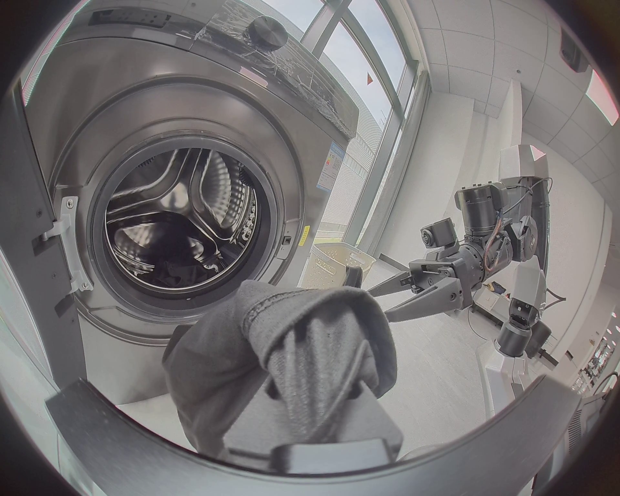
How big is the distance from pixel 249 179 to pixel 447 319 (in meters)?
1.94

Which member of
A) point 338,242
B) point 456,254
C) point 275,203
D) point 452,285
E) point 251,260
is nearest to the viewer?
point 452,285

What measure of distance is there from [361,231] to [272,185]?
6.490ft

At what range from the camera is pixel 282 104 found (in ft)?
0.69

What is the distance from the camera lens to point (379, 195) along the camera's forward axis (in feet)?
6.50

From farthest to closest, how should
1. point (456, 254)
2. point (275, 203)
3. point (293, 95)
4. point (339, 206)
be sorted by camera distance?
point (339, 206)
point (275, 203)
point (293, 95)
point (456, 254)

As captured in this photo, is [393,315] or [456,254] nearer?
[393,315]

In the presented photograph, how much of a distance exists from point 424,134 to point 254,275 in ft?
8.71

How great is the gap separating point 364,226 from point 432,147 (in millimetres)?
1445

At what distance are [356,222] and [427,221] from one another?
0.94 metres

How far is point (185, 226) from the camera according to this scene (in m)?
0.45

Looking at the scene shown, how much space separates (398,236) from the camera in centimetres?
216.5

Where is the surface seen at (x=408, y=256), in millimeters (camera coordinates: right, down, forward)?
(1382, 116, 2142)

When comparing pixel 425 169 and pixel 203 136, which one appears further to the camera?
pixel 425 169

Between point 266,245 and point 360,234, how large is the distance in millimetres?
1940

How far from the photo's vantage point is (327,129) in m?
0.30

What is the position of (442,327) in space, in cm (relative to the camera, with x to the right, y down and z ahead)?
(113.1, 67.4, 110.6)

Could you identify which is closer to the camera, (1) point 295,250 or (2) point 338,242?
(1) point 295,250

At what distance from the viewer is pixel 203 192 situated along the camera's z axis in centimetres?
43.8

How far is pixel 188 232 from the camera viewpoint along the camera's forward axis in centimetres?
46.8

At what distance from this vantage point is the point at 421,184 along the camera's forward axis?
1.86m

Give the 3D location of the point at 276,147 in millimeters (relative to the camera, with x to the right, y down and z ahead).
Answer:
(-55, -171, 254)

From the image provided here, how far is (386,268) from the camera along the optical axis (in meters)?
2.11
